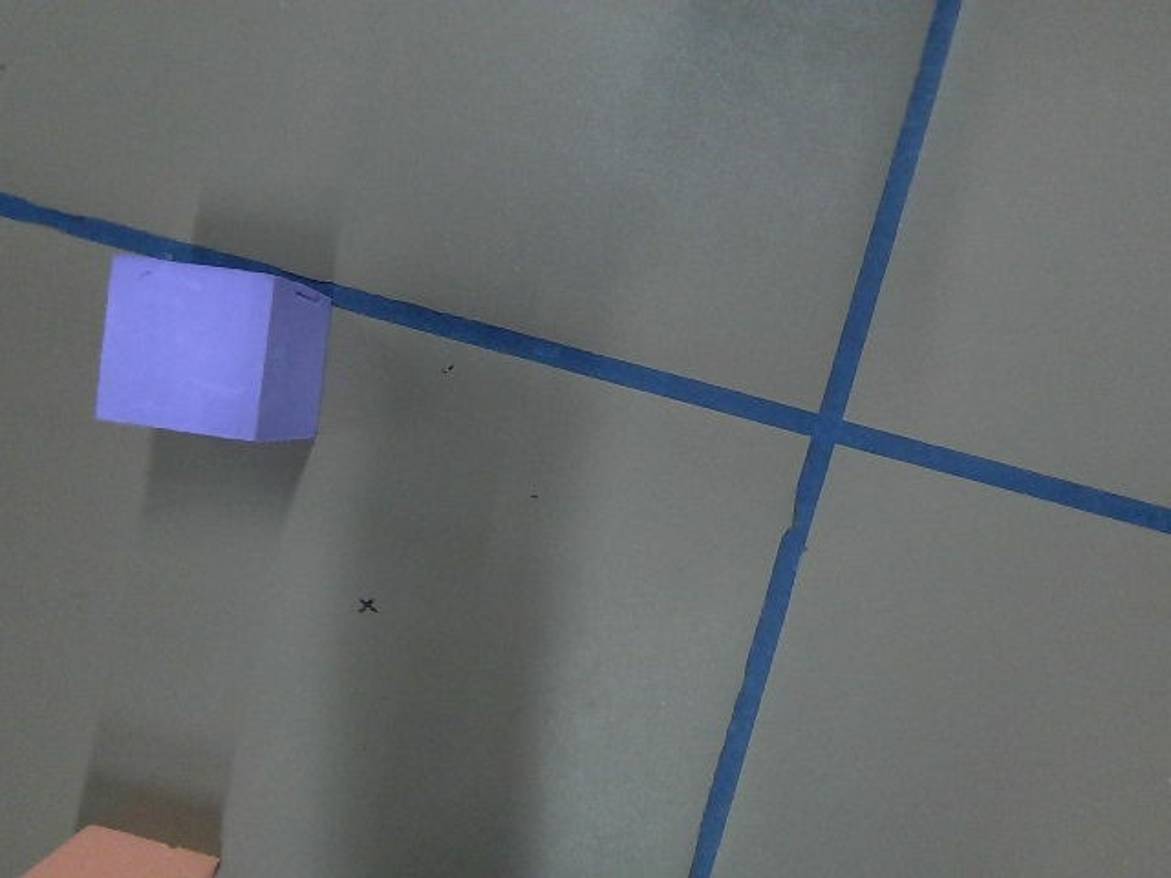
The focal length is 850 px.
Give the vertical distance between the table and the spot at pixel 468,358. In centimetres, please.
0.0 centimeters
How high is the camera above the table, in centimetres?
35.3 centimeters
